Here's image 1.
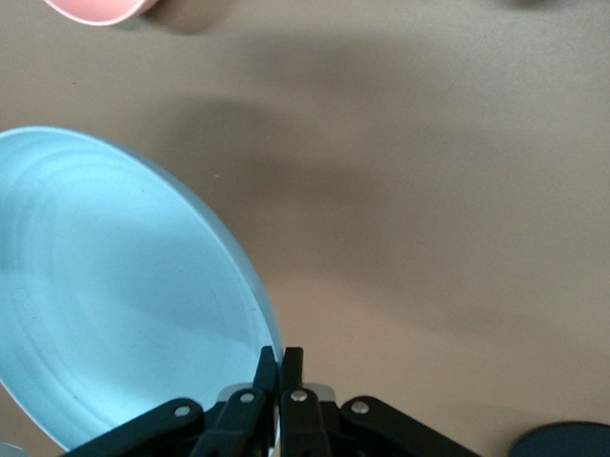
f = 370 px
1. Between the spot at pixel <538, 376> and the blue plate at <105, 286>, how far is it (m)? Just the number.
0.430
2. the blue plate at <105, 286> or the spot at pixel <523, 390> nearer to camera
blue plate at <105, 286>
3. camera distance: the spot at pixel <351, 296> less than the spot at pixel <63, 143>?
no
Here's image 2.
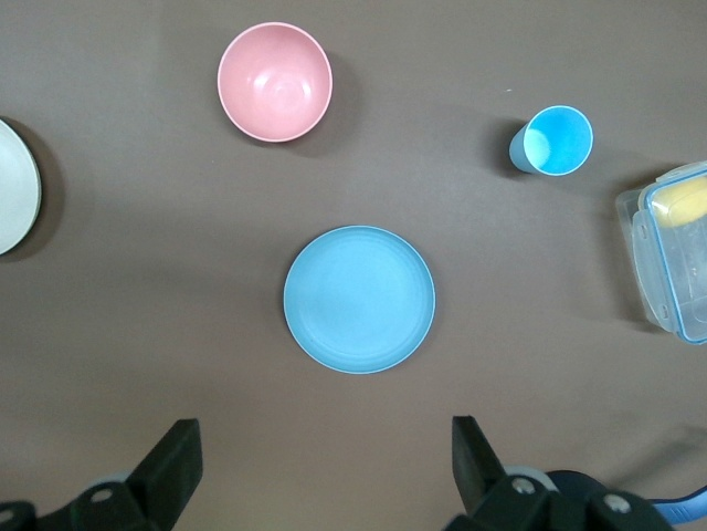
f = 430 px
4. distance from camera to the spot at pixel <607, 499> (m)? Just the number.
0.097
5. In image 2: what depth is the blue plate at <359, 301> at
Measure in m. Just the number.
0.589
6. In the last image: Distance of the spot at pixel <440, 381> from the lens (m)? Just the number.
0.604
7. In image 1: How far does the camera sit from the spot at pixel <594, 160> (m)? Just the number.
0.290
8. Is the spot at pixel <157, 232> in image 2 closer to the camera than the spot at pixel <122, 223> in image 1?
no
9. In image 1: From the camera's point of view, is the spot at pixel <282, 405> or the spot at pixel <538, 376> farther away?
spot at pixel <538, 376>
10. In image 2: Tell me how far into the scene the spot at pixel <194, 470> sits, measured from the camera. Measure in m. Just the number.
0.145
